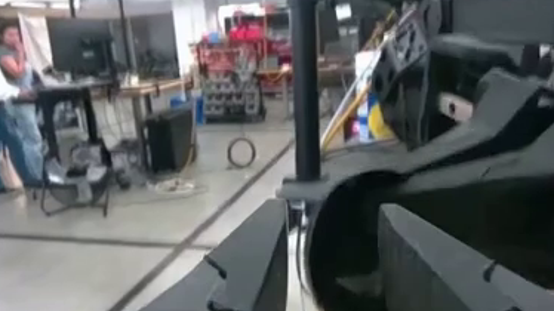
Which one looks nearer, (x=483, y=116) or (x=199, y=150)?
(x=483, y=116)

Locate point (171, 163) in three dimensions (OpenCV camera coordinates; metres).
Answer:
(-0.979, 0.072, 4.492)

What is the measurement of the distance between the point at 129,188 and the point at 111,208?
18.58 inches

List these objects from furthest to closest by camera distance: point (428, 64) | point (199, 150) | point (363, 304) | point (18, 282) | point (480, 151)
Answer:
point (199, 150), point (18, 282), point (428, 64), point (480, 151), point (363, 304)

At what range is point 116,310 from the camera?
94.24 inches

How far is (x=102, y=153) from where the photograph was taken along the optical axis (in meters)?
4.232

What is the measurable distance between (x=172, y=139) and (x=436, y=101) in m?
4.307

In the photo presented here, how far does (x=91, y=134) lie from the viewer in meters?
4.267

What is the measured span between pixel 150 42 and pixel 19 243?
8.116 ft

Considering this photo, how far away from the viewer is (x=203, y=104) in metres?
5.331

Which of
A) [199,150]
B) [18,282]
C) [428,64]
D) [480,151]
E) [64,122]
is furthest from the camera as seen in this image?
[199,150]

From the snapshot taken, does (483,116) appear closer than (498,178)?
No

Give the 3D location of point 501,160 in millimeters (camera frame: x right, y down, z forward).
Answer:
(67, 1, 140)

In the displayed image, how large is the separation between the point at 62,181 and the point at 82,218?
0.510 meters

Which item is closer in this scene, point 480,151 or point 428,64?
point 480,151

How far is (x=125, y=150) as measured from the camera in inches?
176.05

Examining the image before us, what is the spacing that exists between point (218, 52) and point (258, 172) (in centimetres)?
156.7

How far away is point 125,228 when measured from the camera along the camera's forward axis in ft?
11.088

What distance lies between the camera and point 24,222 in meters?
3.608

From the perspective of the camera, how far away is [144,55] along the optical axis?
4924 mm

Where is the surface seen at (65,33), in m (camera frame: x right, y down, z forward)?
(-1.741, -1.011, 3.967)

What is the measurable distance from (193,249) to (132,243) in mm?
450

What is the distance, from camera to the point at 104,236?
3291mm
